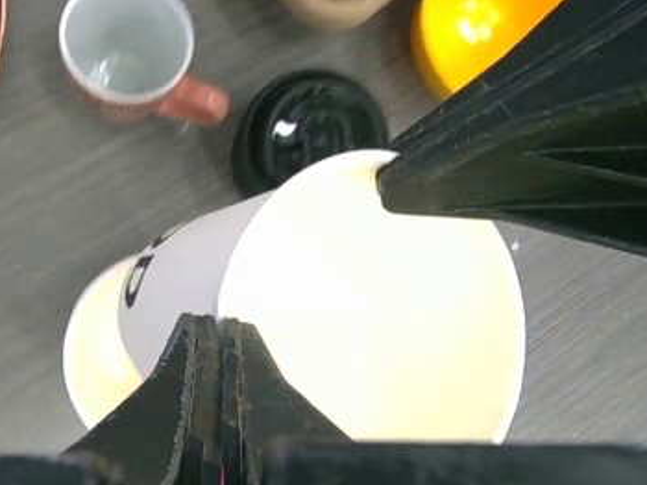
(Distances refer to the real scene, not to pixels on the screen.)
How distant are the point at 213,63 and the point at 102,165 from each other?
0.099m

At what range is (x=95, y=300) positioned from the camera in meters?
0.314

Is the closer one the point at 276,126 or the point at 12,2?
the point at 276,126

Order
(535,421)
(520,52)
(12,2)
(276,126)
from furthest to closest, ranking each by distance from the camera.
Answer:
(535,421), (12,2), (276,126), (520,52)

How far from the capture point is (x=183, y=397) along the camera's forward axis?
9.6 cm

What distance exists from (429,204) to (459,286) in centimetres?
3.4

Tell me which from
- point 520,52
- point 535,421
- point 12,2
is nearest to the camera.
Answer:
point 520,52

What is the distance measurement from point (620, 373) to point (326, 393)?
15.56 inches

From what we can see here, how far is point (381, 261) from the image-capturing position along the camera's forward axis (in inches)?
8.19

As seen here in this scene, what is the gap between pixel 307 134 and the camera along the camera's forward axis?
1.353ft

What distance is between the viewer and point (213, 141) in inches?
18.24

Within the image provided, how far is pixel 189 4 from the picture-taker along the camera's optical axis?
1.532 feet

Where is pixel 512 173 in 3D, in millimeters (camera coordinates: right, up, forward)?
(41, 15, 165)

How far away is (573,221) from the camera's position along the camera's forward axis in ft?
0.561

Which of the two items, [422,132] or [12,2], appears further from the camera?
[12,2]

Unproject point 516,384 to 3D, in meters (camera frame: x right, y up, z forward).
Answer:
(0.047, -0.035, 0.188)

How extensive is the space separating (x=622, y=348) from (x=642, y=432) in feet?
0.195

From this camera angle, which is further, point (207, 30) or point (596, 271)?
point (596, 271)

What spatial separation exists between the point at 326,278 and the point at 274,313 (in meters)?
0.018

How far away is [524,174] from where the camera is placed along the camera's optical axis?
0.542 ft

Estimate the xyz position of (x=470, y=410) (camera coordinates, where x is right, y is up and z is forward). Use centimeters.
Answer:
(3.7, -4.3, 19.1)

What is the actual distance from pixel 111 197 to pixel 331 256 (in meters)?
0.267

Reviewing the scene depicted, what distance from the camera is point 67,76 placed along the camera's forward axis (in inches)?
17.24
